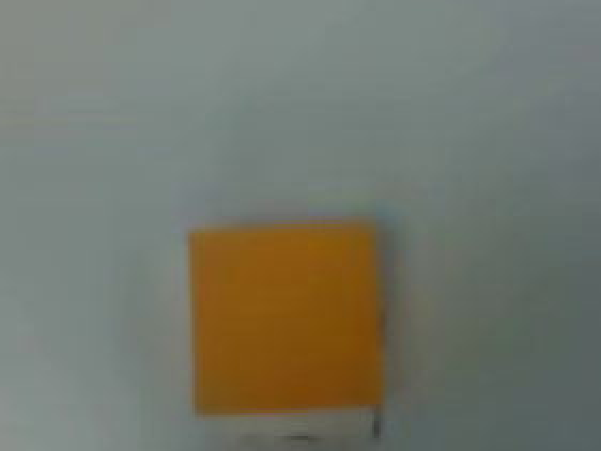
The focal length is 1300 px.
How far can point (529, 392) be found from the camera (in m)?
0.316

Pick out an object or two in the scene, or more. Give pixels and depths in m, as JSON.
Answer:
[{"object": "orange block", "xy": [283, 319], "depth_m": 0.275}]

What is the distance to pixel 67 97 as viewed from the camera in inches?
12.72

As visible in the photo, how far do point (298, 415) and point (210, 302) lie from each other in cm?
5.1

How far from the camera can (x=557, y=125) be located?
33.0 centimetres

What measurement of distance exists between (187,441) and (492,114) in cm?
11.2

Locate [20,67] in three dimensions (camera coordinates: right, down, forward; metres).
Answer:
(-0.069, -0.039, 0.324)

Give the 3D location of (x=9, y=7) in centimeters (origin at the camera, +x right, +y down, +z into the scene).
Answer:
(-7.2, -5.4, 32.7)

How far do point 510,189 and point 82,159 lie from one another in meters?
0.106

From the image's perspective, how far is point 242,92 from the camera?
0.326 meters

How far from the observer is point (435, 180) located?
32.5cm

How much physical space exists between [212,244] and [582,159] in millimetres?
105

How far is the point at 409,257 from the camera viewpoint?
0.321 meters

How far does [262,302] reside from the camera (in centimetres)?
27.5

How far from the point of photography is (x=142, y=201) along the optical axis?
31.9 centimetres
